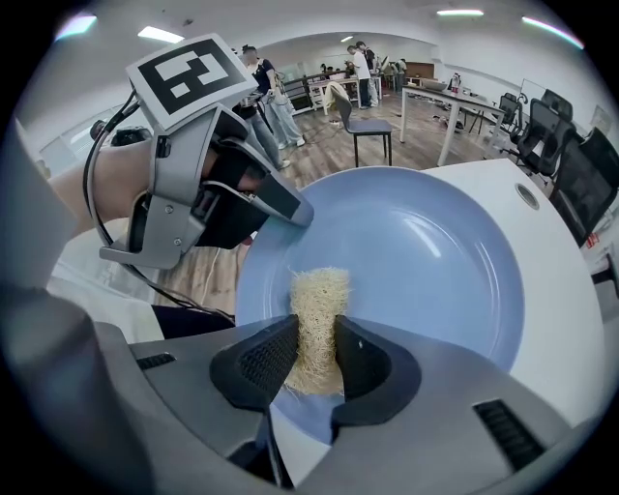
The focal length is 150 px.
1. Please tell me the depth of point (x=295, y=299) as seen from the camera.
roughly 4.3 inches
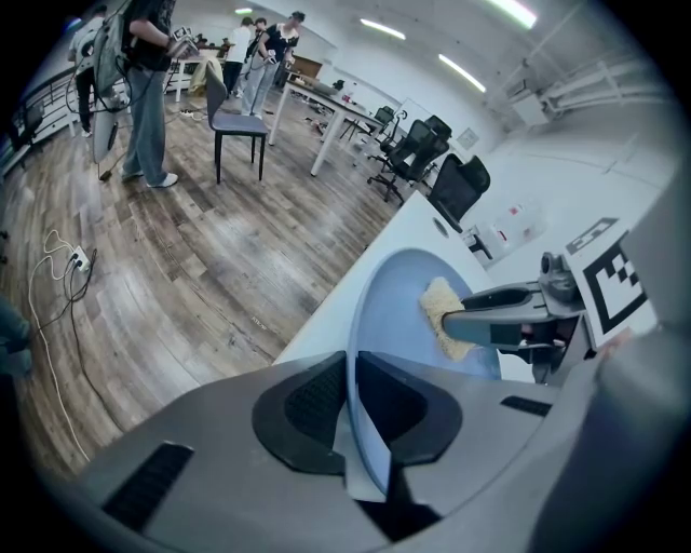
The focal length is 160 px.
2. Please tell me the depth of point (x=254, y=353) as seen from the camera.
roughly 25.9 inches
